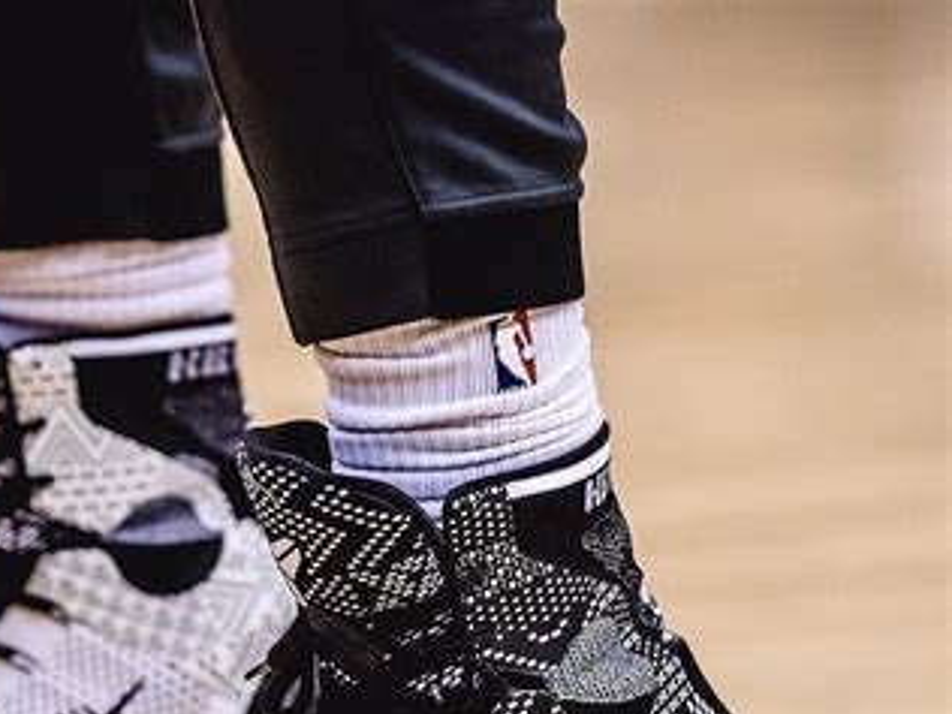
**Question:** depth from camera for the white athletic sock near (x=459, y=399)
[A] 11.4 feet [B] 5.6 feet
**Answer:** [B]

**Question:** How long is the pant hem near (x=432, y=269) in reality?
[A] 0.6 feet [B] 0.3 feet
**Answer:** [B]

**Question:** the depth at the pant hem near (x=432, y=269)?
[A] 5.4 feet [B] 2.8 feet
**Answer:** [A]

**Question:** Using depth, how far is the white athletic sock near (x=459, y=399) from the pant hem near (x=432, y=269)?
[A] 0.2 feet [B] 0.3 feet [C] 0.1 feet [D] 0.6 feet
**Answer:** [A]

